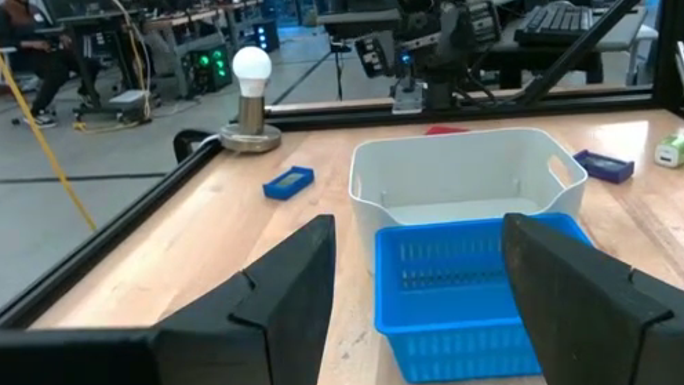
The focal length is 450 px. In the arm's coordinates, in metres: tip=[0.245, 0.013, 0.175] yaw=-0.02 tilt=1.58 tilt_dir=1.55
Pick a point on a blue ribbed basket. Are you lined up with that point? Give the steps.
Blue ribbed basket: at (457, 337)
Where the gripper would land if lowered straight down: below the image
Offset right in the image ≈ 0.023 m
Offset up in the image ≈ 0.107 m
Image right, in the arm's axes = (cos(yaw), sin(yaw)) = (cos(-0.02), sin(-0.02)) = (1.000, -0.020)
Image up, in the arm's axes = (-sin(yaw), cos(yaw)) = (0.020, 1.000)
Move = offset right * image right + offset up * image up = 0.023 * (1.000, -0.020) + 0.107 * (0.020, 1.000) = (0.025, 0.107) m
Target = tip + move = (0.245, 0.013) + (0.025, 0.107) = (0.270, 0.120) m
Distance to move = sqrt(0.025^2 + 0.107^2) = 0.110 m
Lined up (within 0.02 m)? 0.110 >= 0.02, so no
